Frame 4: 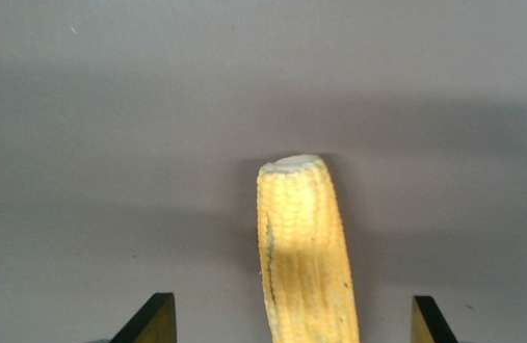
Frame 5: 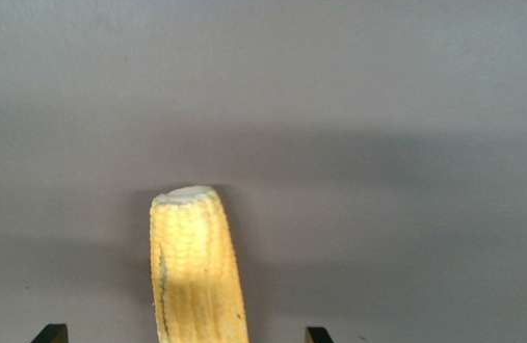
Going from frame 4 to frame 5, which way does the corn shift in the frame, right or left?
left
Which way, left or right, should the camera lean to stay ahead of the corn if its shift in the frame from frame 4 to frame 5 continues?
left
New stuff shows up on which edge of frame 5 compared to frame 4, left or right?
right
